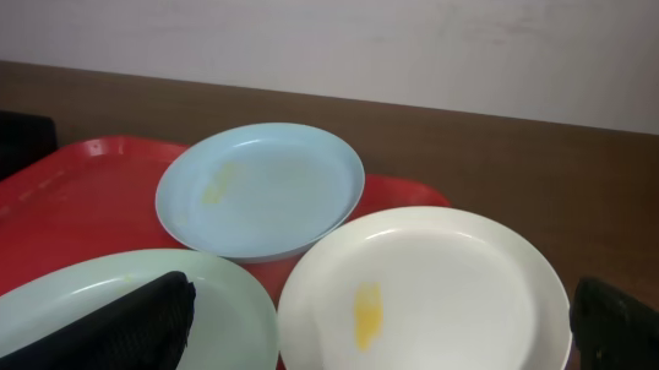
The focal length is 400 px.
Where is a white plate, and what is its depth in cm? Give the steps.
Pixel: (423, 290)
Edge pixels: (284, 288), (562, 288)
Size in the image = 562 - 284 = 278 px
Physical size ≈ 18.5 cm
Distance from the camera = focal length · physical size / size in the image = 400 · 18.5 / 278 = 26.6 cm
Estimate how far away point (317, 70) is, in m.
0.620
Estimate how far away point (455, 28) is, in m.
0.565
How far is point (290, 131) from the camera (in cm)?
44.2
